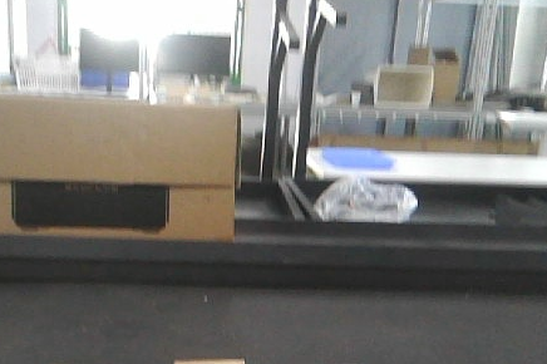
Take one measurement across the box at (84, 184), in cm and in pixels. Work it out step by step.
Real span: about 21.5 cm
Edge pixels: (83, 235), (88, 100)
Span in the image = sqrt((88 - 83)^2 + (235 - 100)^2) = 135 px
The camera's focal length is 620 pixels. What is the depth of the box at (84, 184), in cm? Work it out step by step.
Distance = focal length * real span / span in the image = 620 * 21.5 / 135 = 98.7 cm
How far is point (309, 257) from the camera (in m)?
1.01
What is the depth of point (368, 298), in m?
0.99
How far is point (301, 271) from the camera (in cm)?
101.3
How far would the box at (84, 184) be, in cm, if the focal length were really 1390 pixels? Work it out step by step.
Distance = focal length * real span / span in the image = 1390 * 21.5 / 135 = 221.4 cm
